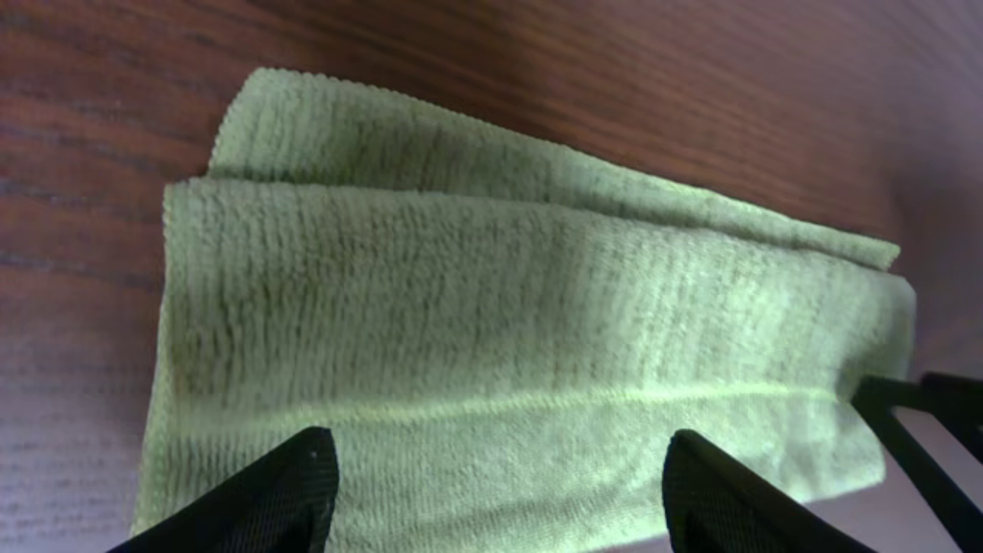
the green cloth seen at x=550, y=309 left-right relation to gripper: Right.
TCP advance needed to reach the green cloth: 5.7 centimetres.
